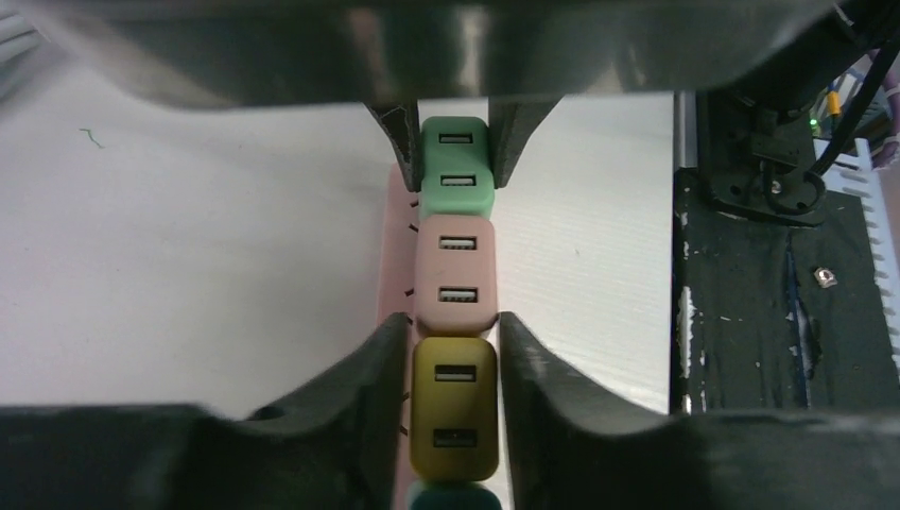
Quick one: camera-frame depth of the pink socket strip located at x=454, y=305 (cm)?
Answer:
12.6 cm
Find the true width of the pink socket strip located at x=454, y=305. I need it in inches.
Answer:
0.9 in
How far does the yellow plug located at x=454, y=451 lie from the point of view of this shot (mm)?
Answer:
112 mm
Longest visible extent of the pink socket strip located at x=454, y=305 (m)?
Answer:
0.036 m
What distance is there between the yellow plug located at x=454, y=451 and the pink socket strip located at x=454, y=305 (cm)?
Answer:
3.7 cm
